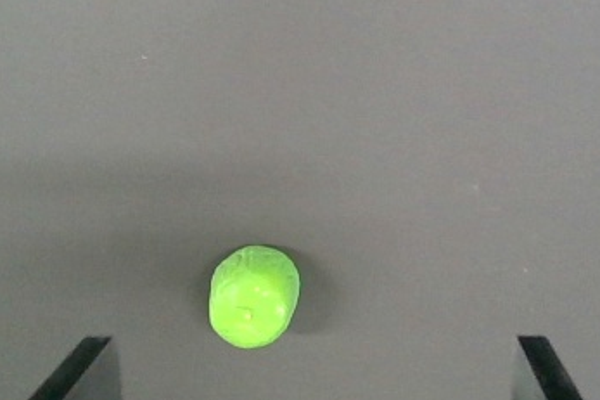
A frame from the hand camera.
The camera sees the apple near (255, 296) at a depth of 51cm.
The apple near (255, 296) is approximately 7cm in width.
